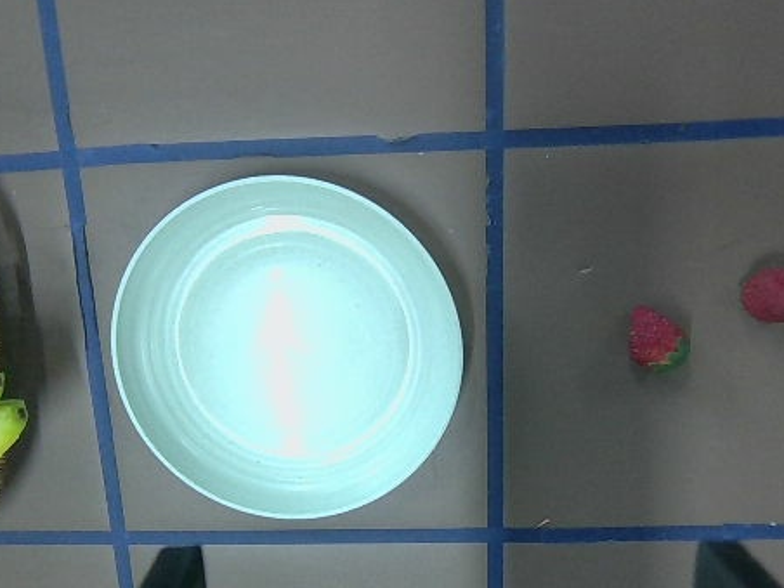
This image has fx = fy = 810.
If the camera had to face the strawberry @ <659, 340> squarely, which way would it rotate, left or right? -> right
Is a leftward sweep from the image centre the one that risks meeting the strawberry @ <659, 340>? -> no
